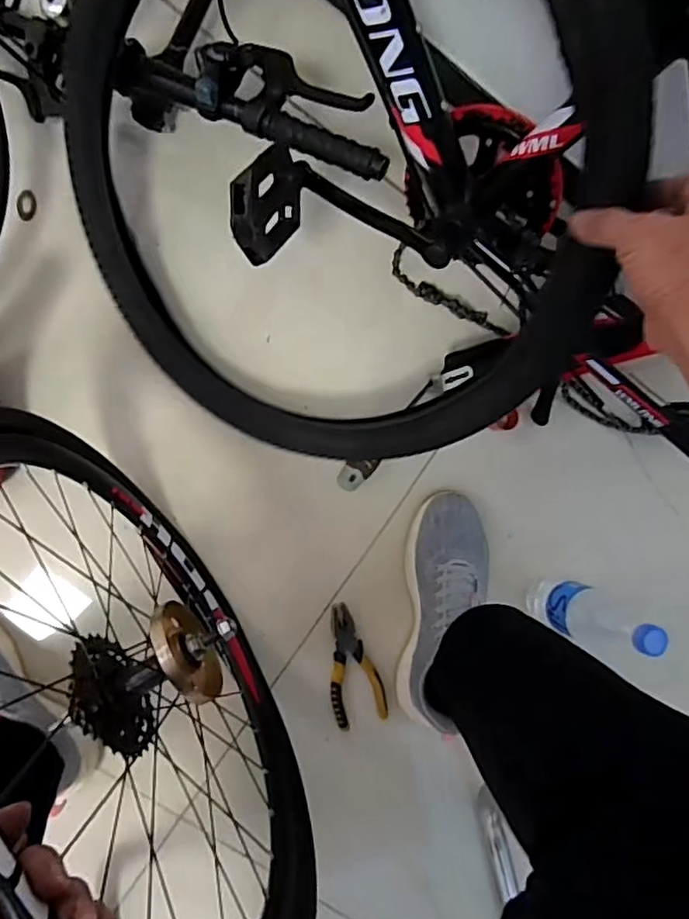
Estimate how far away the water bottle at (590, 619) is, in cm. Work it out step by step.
Edges: (535, 588), (662, 658)
Physical size parallel to the image plane ≈ 16.6 cm
Size in pixels = √((662 - 535)² + (658 - 588)²) = 145 px
Focal length ≈ 610 px
Distance = focal length × physical size / size in pixels = 610 × 16.6 / 145 = 69.8 cm
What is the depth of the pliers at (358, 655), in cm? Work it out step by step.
Edges: (338, 603), (346, 730)
Physical size parallel to the image plane ≈ 16.4 cm
Size in pixels = √((346 - 338)² + (730 - 603)²) = 127 px
Distance = focal length × physical size / size in pixels = 610 × 16.4 / 127 = 78.8 cm
